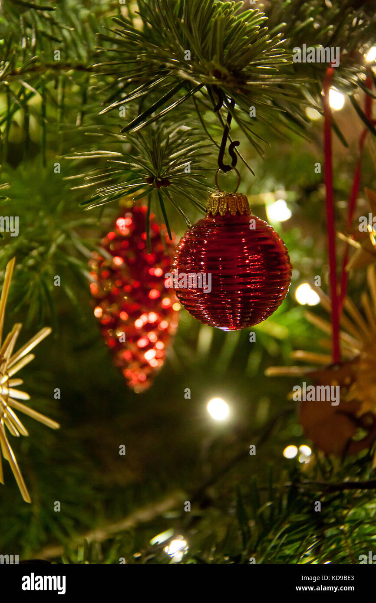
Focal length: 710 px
The true length of the gold ornament cap, not its pixel size, is 14 mm.
The true length of the red ribbon at [329, 216], not its pixel size, is 115 mm.
The true length of the red glittered pinecone ornament at [134, 296], not its pixel size, is 79 mm.
The true length of the wire hanging loop at [225, 137], not its pixel size, is 26 mm.
For the red glittered pinecone ornament at [134, 296], the width is 34 mm.
Of the two, the gold ornament cap and the red ribbon at [329, 216], the one nearest the camera is the gold ornament cap.
The estimated depth of the red glittered pinecone ornament at [134, 296] from the camera is 304 mm.
